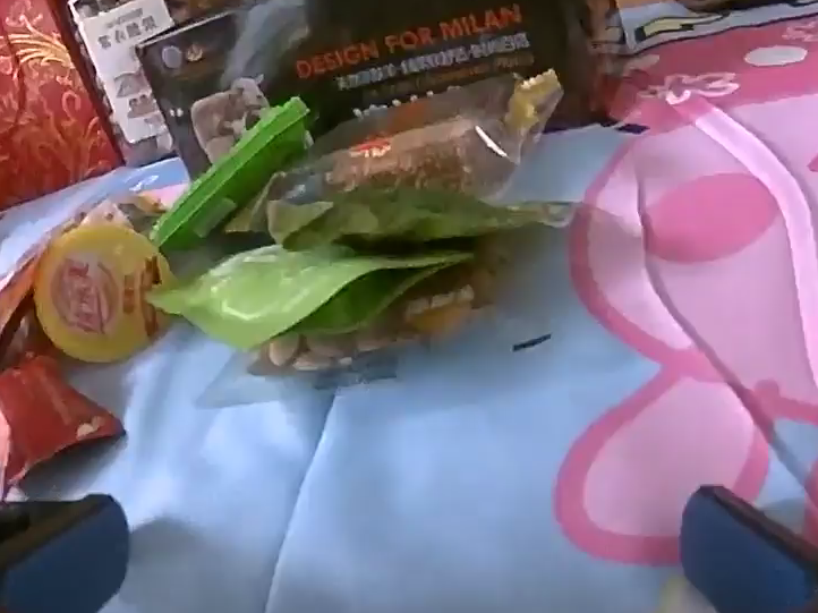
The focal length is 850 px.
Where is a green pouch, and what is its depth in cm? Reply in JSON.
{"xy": [256, 296], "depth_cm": 22.4}
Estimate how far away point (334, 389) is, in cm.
21.7
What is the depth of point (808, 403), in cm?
15.6
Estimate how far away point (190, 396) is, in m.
0.240
